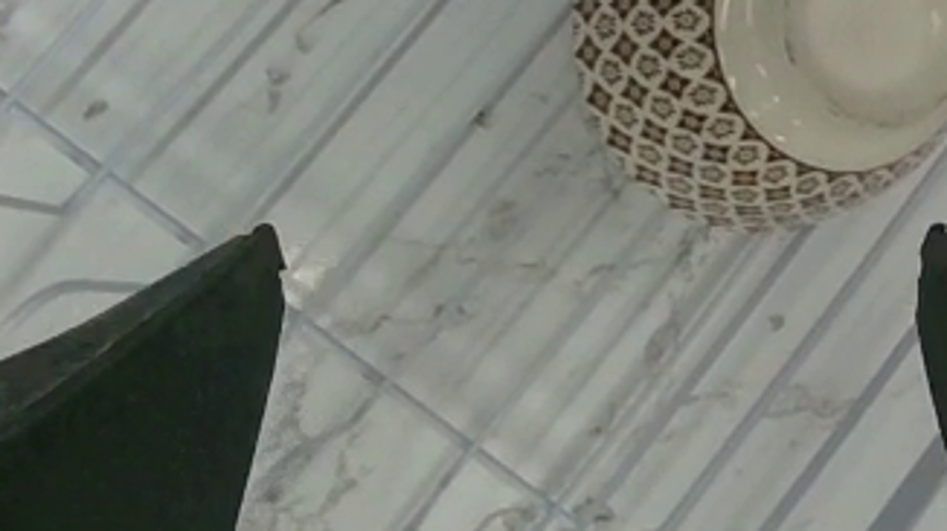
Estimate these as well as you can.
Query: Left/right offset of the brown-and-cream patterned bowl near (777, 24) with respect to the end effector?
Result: 4.1 cm to the right.
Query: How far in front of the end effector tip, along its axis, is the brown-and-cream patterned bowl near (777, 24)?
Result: 10.4 cm.
